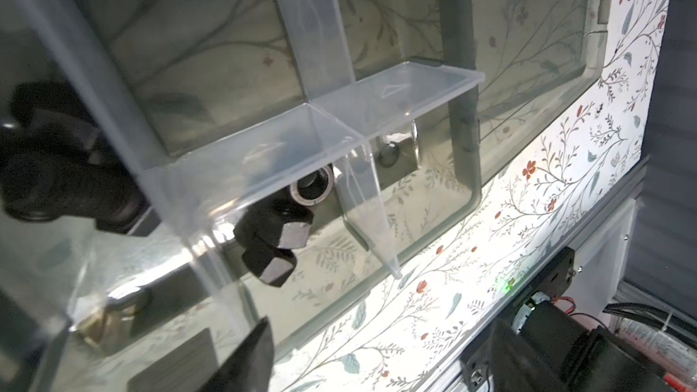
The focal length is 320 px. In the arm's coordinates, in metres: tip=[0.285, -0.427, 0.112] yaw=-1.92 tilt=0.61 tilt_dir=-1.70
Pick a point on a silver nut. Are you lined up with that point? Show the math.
Silver nut: pixel (314, 187)
Where the gripper would land if lowered straight down: (293, 231)
Gap right in the picture: about 0.018 m
Gap up in the picture: about 0.011 m
Picture right, in the arm's axes = (cos(yaw), sin(yaw)) = (cos(-1.92), sin(-1.92)) = (-0.342, -0.940)
Picture up, in the arm's axes = (-sin(yaw), cos(yaw)) = (0.940, -0.342)
Move = gap right * picture right + gap up * picture up = 0.018 * (-0.342, -0.940) + 0.011 * (0.940, -0.342) = (0.004, -0.021) m
Target = tip + move = (0.285, -0.427) + (0.004, -0.021) = (0.289, -0.448) m
Length of the move = sqrt(0.004^2 + (-0.021)^2) = 0.021 m
Lined up (within 0.02 m)? 0.021 >= 0.02, so no
